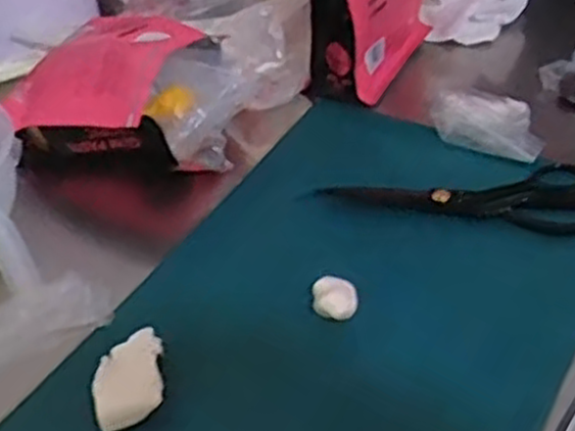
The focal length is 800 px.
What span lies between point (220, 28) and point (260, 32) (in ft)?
0.122

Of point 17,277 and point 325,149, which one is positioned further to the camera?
point 325,149

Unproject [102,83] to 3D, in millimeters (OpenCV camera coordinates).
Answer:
(-143, -103, 631)

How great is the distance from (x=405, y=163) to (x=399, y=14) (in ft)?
0.632

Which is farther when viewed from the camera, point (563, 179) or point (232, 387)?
point (563, 179)

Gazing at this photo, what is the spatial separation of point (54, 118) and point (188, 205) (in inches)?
5.07

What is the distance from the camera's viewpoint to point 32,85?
0.681 meters

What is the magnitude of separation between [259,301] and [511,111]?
272 millimetres

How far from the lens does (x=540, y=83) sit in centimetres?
70.0

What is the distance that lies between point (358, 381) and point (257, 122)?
297 millimetres

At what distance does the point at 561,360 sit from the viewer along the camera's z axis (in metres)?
0.517

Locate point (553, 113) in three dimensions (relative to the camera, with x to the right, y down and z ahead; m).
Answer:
(0.241, -0.092, 0.706)

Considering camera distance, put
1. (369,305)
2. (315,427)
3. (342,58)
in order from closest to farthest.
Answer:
(315,427) → (369,305) → (342,58)

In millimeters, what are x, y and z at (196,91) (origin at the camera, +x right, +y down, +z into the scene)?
(-71, -98, 635)

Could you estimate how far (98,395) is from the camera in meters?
0.496

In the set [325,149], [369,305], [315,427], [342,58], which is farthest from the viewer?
[342,58]

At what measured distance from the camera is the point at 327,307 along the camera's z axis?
0.531 m

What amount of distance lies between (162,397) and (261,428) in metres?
0.063

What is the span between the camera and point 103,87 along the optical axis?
2.066 ft

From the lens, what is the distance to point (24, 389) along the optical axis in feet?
1.735

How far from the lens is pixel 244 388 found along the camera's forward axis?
1.644 feet

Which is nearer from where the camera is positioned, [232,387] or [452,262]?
[232,387]

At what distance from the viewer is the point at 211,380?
50.8 cm
